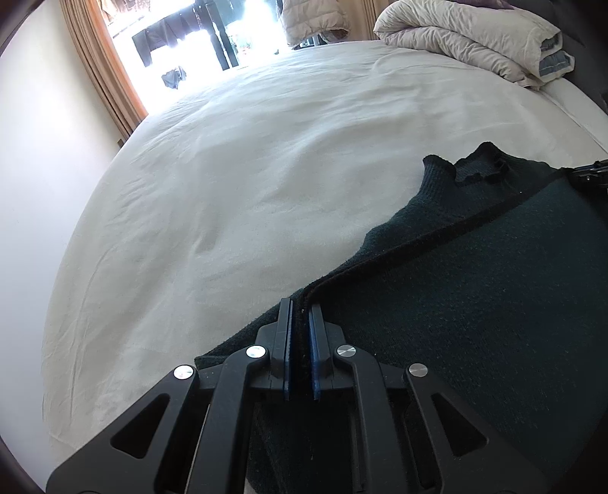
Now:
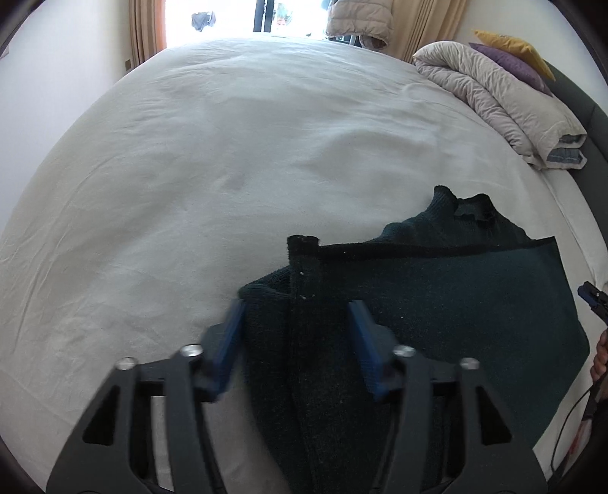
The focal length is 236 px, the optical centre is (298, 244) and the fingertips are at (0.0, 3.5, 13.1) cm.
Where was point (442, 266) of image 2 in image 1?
[444, 256]
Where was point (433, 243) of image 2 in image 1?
[433, 228]
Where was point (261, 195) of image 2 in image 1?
[231, 246]
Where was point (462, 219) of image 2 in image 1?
[467, 183]
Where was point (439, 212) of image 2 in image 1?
[434, 189]
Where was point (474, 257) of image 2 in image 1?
[492, 226]
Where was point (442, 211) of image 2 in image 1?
[437, 186]
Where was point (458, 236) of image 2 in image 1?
[466, 207]
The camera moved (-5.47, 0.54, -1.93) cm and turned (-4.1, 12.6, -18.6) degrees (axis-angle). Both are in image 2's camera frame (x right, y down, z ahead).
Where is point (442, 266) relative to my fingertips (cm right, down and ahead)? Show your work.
Match in image 1: (444, 256)
Lens distortion: too large to triangulate
Depth ~ 15.4 cm
Right of the camera ~ 11.0 cm
Down from the camera ~ 1.6 cm
Offset = (right, down, depth) - fingertips = (11.0, 1.6, 15.4) - (0.0, 3.5, 13.1) = (11.0, -1.9, 2.3) cm
Is that point where the fingertips would close? no
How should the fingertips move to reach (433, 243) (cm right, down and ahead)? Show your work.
Match in image 1: (433, 228)
Lens distortion: too large to triangulate
Depth ~ 16.9 cm
Right of the camera ~ 11.0 cm
Down from the camera ~ -0.1 cm
Offset = (right, down, depth) - fingertips = (11.0, -0.1, 16.9) - (0.0, 3.5, 13.1) = (11.0, -3.6, 3.8) cm
Is that point where the fingertips would close? no
